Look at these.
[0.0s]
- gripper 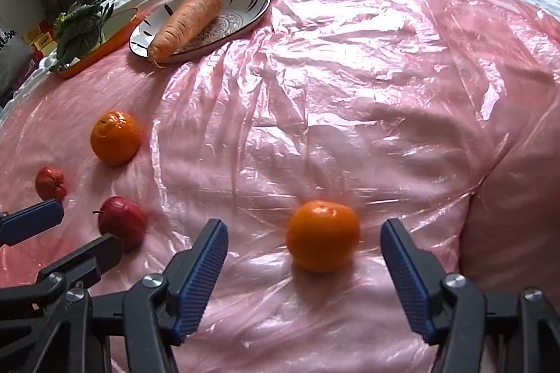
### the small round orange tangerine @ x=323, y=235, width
0.037 m

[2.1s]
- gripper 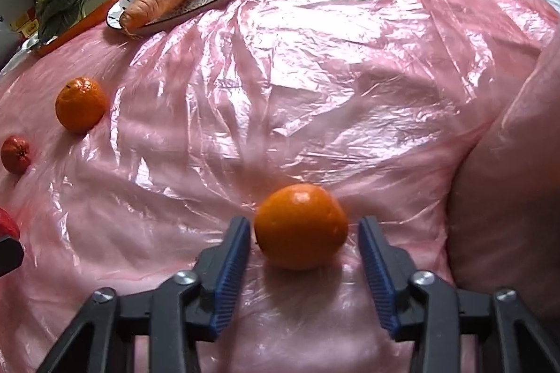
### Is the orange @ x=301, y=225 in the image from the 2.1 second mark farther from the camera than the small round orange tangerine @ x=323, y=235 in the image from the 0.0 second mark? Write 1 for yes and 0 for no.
0

